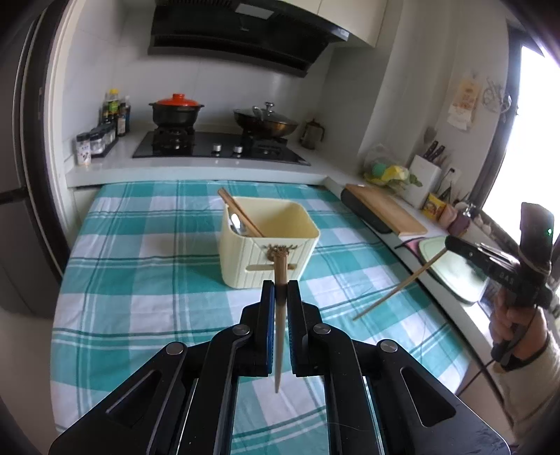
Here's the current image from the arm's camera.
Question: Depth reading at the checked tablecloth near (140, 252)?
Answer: 15.5 in from the camera.

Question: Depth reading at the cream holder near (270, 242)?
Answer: 13.5 in from the camera.

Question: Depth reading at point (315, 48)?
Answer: 33.1 in from the camera.

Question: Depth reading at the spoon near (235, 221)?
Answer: 15.1 in from the camera.

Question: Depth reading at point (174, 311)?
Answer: 12.5 in from the camera.

